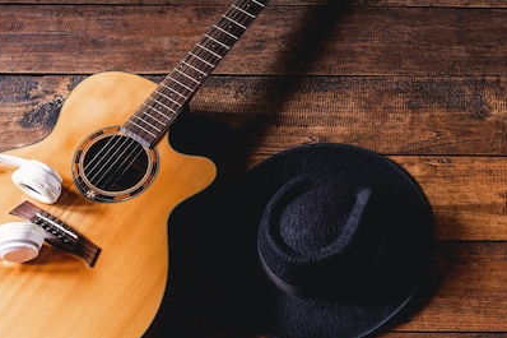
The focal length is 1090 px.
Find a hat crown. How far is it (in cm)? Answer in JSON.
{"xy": [320, 235], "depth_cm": 169.8}
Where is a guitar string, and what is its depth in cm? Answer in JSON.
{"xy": [236, 13], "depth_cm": 200.9}
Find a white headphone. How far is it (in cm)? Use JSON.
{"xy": [7, 232], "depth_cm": 168.0}
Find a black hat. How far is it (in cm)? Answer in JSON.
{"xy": [331, 244], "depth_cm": 169.3}
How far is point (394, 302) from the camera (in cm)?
183.7
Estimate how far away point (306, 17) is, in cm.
213.3
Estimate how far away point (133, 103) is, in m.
1.89
